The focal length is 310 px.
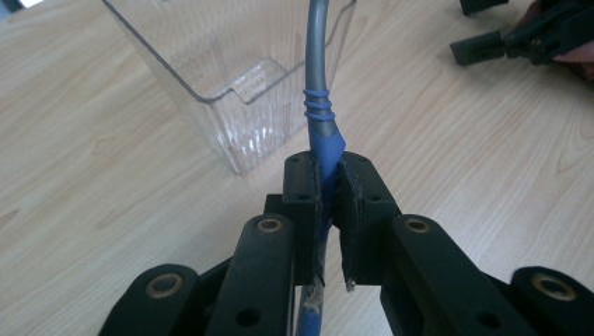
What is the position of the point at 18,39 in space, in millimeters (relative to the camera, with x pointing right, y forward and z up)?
(-269, 292, 124)

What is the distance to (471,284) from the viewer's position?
5.4 cm

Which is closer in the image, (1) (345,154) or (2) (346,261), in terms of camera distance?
(2) (346,261)

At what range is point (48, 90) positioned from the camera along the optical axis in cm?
27.0

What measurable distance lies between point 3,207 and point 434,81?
369 millimetres

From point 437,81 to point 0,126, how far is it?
38.3cm

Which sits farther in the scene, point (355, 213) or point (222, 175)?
point (222, 175)

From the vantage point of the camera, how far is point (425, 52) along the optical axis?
29.6cm

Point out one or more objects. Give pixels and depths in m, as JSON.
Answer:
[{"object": "fork", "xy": [322, 126], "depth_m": 0.098}]

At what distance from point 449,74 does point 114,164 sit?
305mm

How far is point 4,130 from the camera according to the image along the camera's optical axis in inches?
9.94

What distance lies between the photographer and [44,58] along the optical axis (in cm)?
28.4

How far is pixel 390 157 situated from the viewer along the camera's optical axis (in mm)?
249

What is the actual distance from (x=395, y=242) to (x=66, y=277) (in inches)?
9.29

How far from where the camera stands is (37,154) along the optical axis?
0.802ft

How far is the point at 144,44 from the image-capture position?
15.0 cm

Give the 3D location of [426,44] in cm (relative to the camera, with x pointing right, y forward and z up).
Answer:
(12.9, 30.0, 12.3)

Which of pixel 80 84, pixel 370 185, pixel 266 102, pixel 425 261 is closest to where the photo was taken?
pixel 425 261
